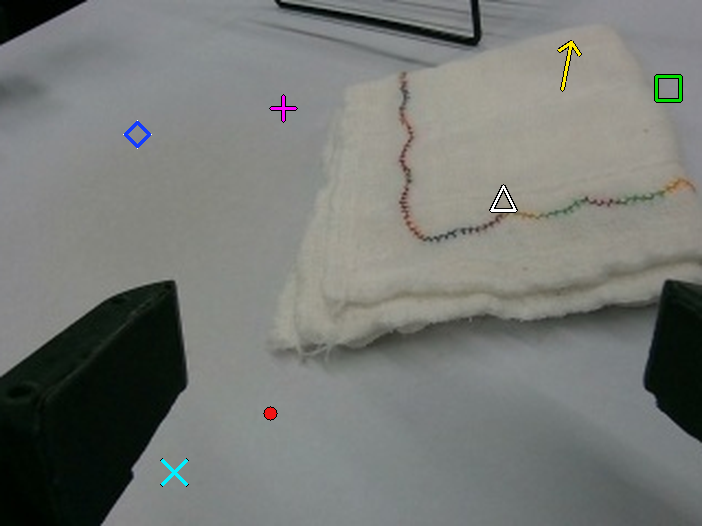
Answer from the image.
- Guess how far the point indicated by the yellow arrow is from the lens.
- 21.2 cm
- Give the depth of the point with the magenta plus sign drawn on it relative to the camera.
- 27.7 cm
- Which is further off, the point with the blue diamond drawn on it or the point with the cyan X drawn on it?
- the point with the blue diamond drawn on it
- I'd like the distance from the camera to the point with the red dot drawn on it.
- 15.3 cm
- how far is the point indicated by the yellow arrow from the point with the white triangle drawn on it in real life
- 10.2 cm
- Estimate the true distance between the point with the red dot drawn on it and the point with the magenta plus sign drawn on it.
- 18.6 cm
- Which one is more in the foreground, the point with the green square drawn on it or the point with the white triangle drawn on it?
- the point with the white triangle drawn on it
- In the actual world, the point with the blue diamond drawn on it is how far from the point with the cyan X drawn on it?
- 23.0 cm
